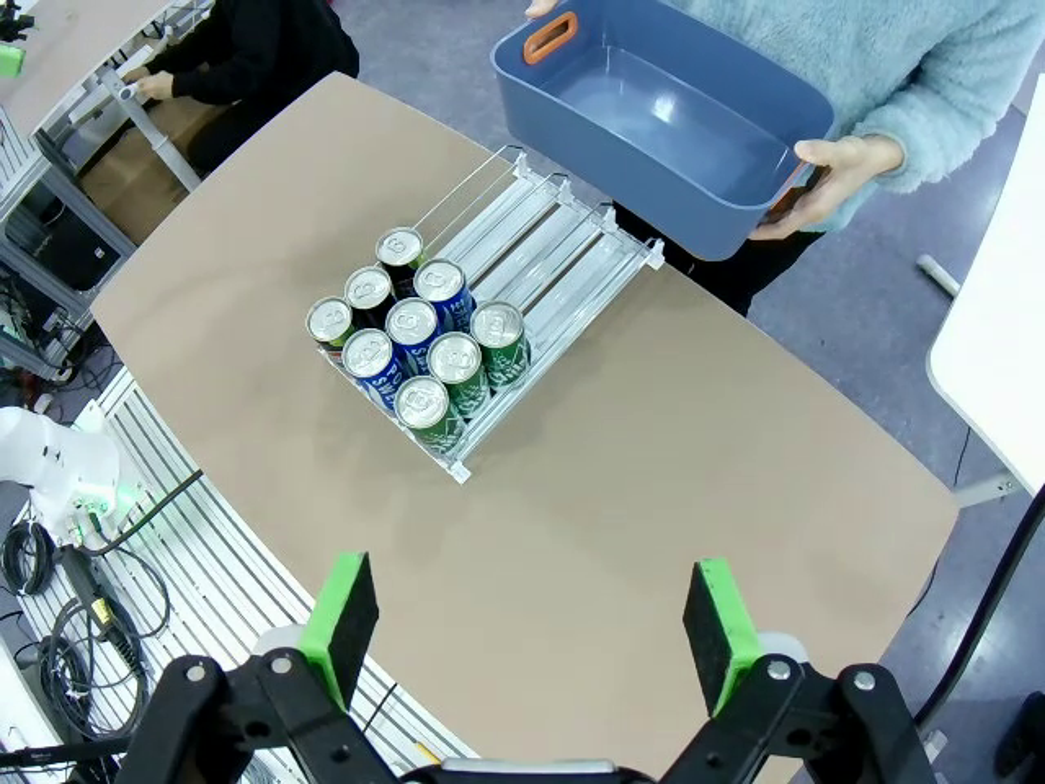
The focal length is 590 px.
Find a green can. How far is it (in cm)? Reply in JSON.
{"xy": [454, 358], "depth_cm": 55.3}
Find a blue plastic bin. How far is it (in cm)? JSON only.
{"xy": [637, 97], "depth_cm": 54.9}
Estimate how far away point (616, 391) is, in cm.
67.7
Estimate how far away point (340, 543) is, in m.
0.646
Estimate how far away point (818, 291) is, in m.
1.660
